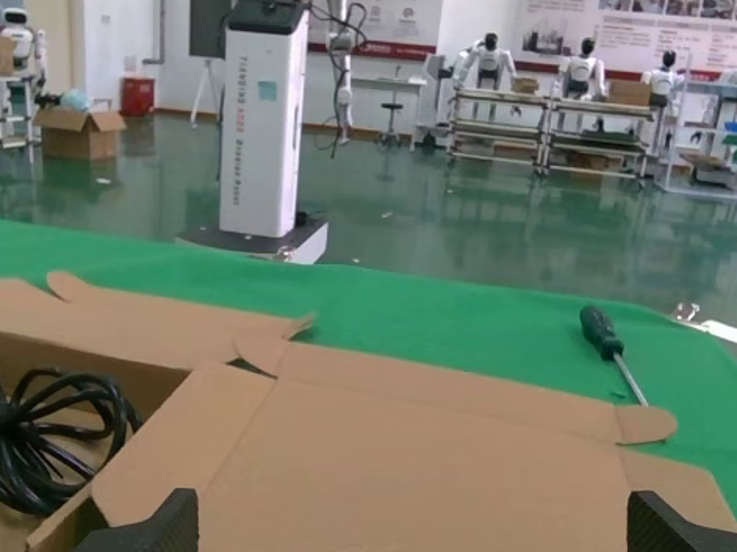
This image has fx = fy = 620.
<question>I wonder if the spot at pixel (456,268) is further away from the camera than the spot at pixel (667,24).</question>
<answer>No</answer>
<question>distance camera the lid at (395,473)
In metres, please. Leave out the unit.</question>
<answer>0.35</answer>
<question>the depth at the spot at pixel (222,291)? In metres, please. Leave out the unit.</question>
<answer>0.72</answer>
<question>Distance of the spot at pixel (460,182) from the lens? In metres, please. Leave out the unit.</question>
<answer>5.40</answer>
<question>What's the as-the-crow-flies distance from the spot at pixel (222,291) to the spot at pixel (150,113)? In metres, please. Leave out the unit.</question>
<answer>7.08</answer>
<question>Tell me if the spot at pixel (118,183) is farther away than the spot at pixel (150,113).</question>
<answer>No</answer>
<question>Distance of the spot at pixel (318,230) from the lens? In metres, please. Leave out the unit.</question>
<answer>2.78</answer>
